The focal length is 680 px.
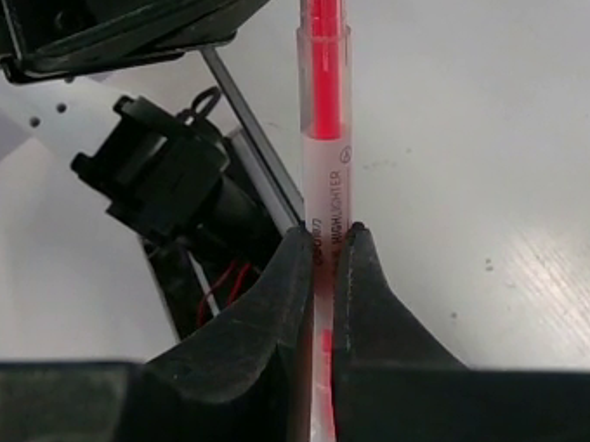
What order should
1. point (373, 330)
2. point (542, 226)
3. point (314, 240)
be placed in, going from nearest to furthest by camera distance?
1. point (373, 330)
2. point (314, 240)
3. point (542, 226)

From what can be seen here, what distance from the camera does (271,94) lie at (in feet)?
2.04

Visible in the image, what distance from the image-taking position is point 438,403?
0.108ft

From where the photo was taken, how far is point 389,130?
0.54 metres

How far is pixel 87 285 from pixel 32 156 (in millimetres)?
209

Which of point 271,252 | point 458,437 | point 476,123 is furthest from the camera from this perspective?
point 271,252

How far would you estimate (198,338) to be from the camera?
90mm

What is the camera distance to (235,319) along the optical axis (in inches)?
3.77

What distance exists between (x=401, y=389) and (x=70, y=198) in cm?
69.4

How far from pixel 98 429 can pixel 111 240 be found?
0.62m

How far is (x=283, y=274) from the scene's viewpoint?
114 mm

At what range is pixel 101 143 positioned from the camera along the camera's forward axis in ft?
1.45

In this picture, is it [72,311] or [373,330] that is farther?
[72,311]

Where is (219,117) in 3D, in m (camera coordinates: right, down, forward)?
(-0.070, -0.098, 0.640)

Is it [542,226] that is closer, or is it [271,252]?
[542,226]

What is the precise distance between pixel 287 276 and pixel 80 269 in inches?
21.90

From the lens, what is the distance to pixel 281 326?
0.09 m

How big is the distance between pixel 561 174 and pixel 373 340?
0.40 metres

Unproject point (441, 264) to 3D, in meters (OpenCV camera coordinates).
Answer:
(0.100, 0.029, 0.460)

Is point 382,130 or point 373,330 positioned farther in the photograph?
point 382,130

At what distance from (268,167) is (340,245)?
0.45 m

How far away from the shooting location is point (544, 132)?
0.46 m

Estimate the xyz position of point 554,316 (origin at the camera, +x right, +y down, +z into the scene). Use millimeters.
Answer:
(157, 58, 405)
